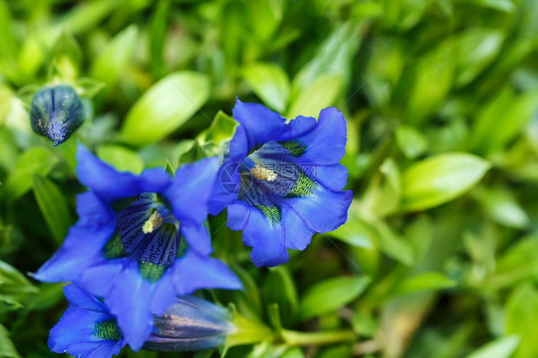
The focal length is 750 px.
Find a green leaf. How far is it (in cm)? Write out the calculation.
Location: (440, 179)
Opposite edges: (402, 195), (486, 160)
Size in pixels = sqrt((486 - 402)**2 + (195 - 160)**2) = 91 px
True size ~ 2.8 cm
Distance = focal length * true size / size in pixels = 750 * 2.8 / 91 = 23.1 cm
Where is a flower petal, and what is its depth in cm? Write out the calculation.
Location: (116, 179)
Opposite edges: (76, 170), (166, 187)
Size in pixels = sqrt((166 - 76)**2 + (187 - 170)**2) = 92 px
True size ~ 1.9 cm
Distance = focal length * true size / size in pixels = 750 * 1.9 / 92 = 15.5 cm
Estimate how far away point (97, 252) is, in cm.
16.4
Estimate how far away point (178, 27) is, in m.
0.260
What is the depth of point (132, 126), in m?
0.227
